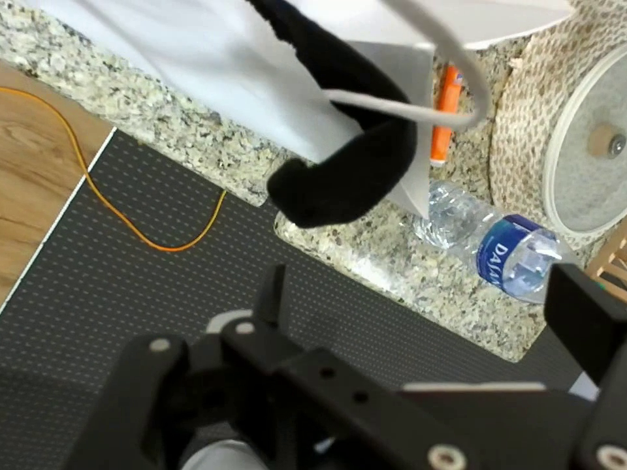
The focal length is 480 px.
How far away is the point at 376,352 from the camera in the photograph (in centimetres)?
204.9

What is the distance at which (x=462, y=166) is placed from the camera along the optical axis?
1.689 ft

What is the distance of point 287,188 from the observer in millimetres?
159

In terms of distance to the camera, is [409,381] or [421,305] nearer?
[421,305]

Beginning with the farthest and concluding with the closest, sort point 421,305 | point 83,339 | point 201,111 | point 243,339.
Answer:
point 83,339, point 421,305, point 201,111, point 243,339

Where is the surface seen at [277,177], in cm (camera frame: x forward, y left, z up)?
(16.1, 1.2, 1.9)

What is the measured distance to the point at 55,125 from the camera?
1.203 meters

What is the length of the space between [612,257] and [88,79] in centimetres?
122.9

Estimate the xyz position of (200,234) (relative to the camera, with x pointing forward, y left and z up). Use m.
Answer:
(1.471, 0.342, 0.001)

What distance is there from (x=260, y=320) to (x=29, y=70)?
399mm

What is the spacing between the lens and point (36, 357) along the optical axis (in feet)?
4.616

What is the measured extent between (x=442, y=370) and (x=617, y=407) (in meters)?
2.399

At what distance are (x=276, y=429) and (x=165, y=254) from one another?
1.410 m

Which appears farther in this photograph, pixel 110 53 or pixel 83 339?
pixel 83 339

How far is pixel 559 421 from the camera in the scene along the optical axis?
3.37 inches

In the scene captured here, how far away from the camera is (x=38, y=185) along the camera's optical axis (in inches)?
48.71

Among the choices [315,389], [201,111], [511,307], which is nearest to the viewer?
[315,389]

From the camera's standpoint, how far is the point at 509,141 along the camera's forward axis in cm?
52.4

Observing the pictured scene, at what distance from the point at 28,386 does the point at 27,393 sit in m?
0.026

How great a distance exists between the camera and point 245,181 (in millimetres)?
534

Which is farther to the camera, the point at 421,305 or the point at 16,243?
the point at 16,243

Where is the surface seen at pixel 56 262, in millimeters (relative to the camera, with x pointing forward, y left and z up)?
(1324, 694, -74)

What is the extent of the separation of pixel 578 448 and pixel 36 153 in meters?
1.367
